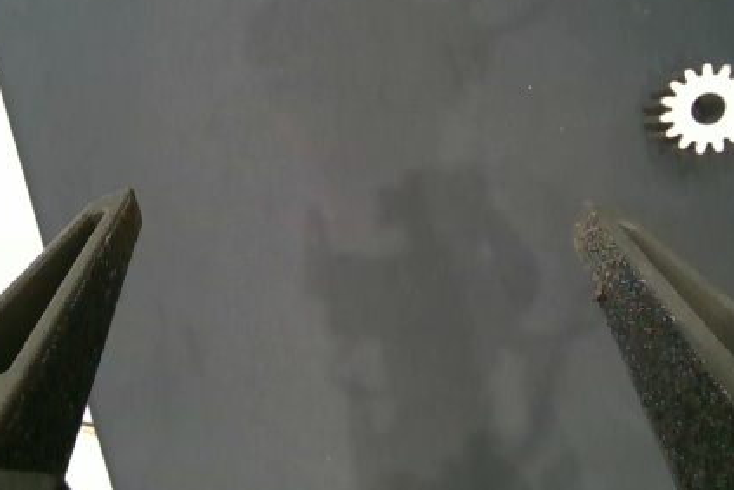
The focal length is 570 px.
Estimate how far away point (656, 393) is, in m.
0.095
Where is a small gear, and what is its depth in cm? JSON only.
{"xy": [701, 125], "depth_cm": 26.9}
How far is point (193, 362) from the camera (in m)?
0.373
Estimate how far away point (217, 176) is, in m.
0.351
